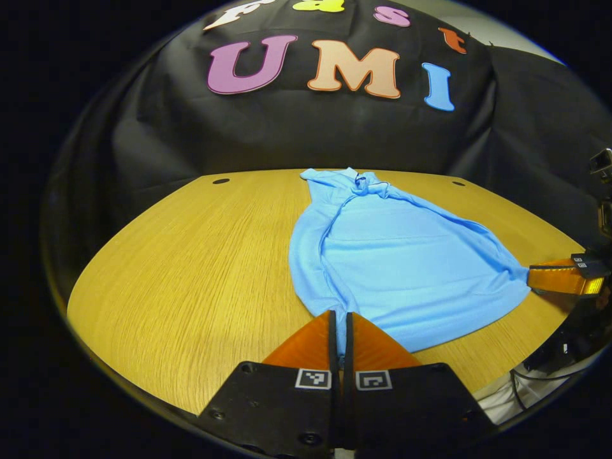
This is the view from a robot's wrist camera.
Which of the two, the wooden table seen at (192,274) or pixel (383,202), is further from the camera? Pixel (383,202).
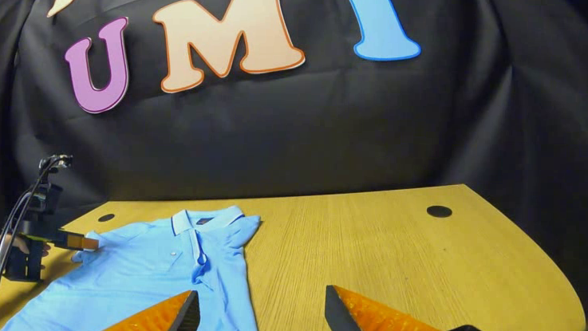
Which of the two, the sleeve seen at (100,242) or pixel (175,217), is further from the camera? Pixel (175,217).
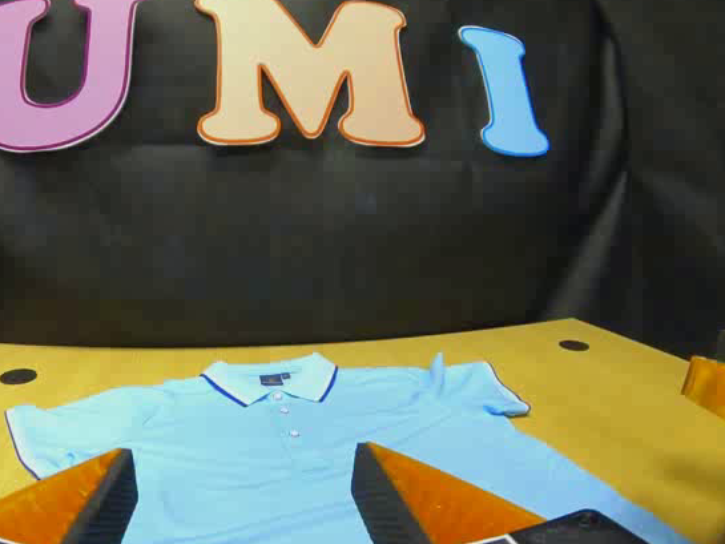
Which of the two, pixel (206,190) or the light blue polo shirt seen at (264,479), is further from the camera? Pixel (206,190).
